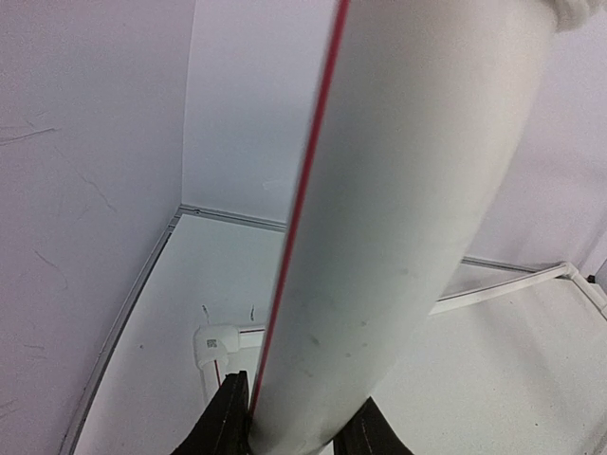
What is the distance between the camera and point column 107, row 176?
11.5 in.
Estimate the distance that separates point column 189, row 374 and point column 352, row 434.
12.1 in.
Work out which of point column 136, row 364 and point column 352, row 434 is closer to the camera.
Point column 352, row 434.
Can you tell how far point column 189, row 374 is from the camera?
12.5 in.
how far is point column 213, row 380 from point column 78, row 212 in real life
8.8 in.
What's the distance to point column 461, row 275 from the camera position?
22.5 in.
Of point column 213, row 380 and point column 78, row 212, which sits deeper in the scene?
Point column 213, row 380.
